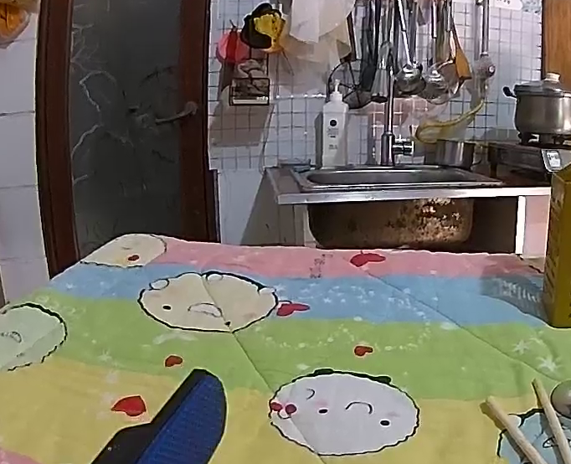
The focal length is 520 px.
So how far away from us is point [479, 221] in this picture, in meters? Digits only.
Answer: 1.36
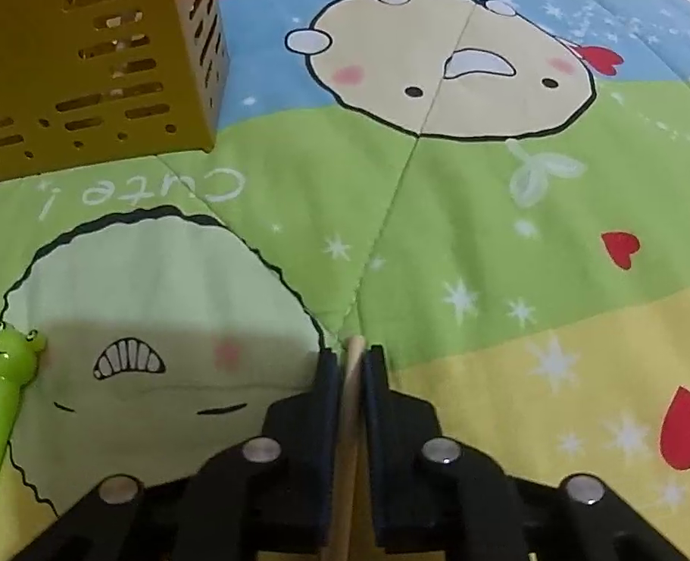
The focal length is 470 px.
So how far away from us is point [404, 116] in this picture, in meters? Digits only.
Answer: 0.18
